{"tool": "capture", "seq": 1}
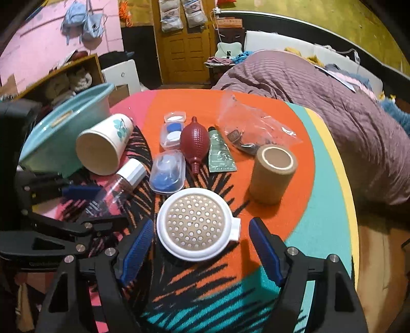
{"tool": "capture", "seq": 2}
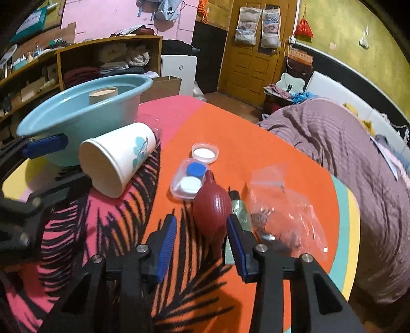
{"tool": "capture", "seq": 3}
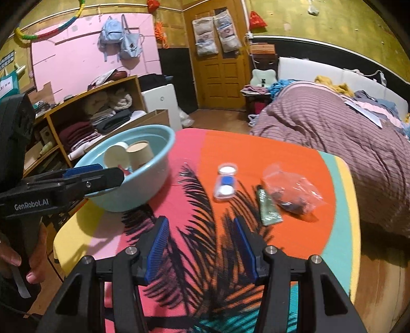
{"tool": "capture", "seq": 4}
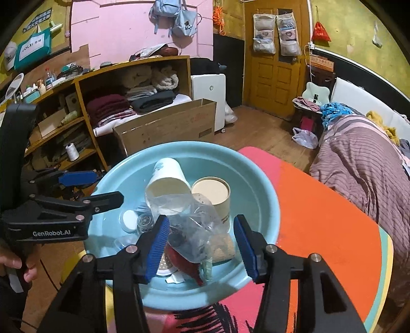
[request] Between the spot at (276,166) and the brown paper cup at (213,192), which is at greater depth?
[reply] The spot at (276,166)
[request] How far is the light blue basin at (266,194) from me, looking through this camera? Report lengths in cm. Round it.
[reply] 20 centimetres
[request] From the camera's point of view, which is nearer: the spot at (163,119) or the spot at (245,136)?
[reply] The spot at (163,119)
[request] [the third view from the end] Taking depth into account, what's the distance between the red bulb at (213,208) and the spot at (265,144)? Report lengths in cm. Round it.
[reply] 22 centimetres
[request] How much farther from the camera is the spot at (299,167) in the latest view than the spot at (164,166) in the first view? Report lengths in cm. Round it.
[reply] 106 centimetres
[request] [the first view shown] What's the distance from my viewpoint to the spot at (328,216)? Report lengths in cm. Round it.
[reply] 13 centimetres
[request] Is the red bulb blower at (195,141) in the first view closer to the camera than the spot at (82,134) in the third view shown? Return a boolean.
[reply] True
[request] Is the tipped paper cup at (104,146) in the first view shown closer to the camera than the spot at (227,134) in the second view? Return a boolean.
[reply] True
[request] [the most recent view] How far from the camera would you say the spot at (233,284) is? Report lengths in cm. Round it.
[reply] 12 centimetres
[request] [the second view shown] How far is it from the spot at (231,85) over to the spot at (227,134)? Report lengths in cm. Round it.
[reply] 253 centimetres
